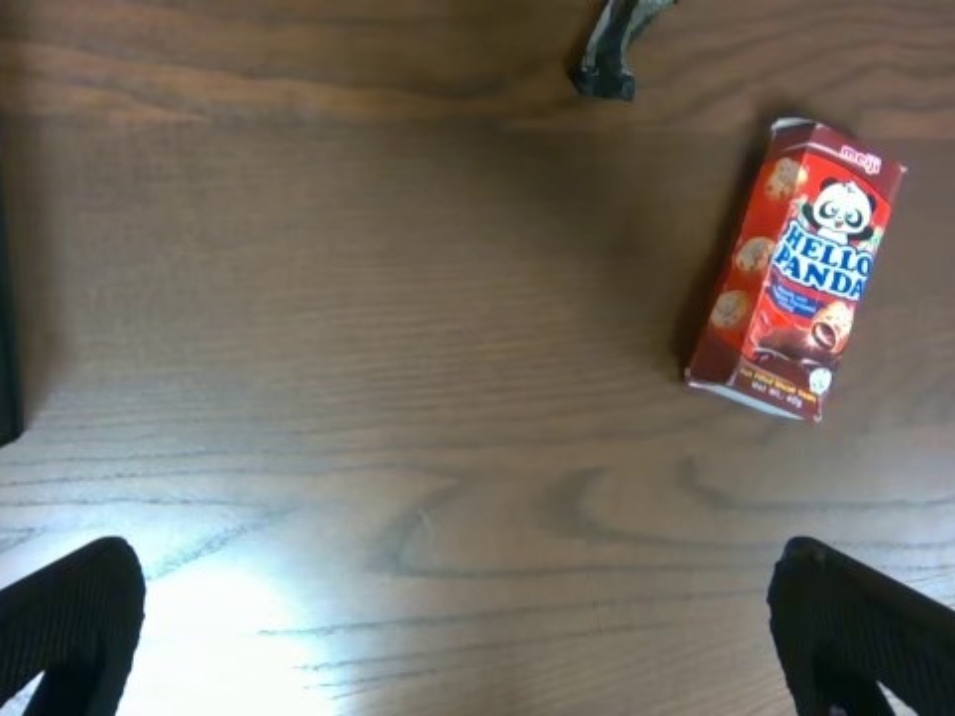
How far away along the pointing direction is the Hello Panda box at (x=806, y=247) from the gripper fingertips (cm)? A rough figure will do.
25 centimeters
How big is the sideways gap from the hand to the Hello Panda box at (x=806, y=247), and which way (cm)? A rough figure will do.
right: 18 centimeters
